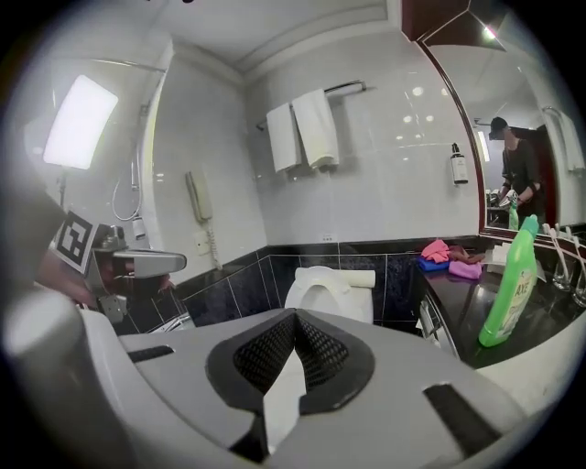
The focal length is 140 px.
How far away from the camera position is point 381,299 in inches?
24.37

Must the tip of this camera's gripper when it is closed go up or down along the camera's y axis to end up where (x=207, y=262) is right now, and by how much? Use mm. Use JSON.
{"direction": "down", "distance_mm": 58}

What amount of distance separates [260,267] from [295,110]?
34.63 inches

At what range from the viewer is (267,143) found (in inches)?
28.63

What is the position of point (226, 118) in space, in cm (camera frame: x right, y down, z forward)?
(-39.0, -69.2, 61.5)

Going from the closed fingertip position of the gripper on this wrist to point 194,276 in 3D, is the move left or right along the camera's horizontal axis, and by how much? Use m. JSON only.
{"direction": "left", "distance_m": 0.398}

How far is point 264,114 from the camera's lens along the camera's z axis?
691 mm

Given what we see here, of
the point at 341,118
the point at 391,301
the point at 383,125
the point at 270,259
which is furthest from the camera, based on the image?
the point at 270,259

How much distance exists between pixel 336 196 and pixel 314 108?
1.381 ft

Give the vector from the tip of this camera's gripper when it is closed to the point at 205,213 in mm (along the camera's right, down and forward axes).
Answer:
(-343, -145, 387)

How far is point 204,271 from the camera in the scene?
52.6 cm

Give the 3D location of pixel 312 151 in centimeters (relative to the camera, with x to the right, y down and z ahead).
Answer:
(8.1, -35.7, 52.2)

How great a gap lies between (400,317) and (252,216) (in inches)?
40.35

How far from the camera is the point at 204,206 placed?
48.9 cm

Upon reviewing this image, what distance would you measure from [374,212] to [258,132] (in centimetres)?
82.1

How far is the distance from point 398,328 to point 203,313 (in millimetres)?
1014

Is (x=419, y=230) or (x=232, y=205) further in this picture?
(x=232, y=205)

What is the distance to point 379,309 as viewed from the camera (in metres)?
0.632

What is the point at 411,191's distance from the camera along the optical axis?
0.464 m

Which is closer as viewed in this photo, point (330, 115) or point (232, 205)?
point (330, 115)

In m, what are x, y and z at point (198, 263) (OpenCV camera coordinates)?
(-0.396, 0.110, 0.505)

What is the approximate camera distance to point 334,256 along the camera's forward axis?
0.697 metres

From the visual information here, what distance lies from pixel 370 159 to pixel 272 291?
3.123 ft

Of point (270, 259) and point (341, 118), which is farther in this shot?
point (270, 259)

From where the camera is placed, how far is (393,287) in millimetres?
579

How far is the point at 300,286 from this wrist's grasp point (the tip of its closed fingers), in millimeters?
478

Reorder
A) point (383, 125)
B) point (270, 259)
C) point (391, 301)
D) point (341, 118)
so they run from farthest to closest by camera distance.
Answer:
point (270, 259) > point (391, 301) > point (341, 118) > point (383, 125)
